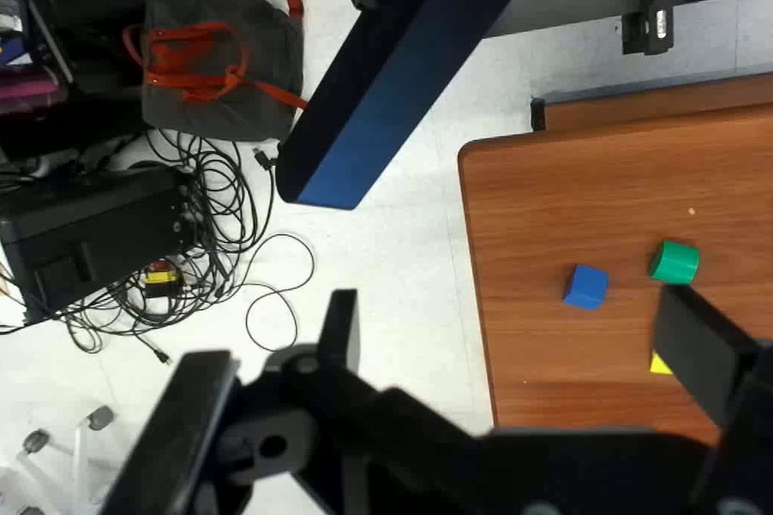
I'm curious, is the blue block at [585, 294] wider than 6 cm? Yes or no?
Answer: no
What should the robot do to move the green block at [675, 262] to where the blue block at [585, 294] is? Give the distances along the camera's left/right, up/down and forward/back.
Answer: left: 6.9 cm, then down: 3.1 cm, then forward: 3.0 cm
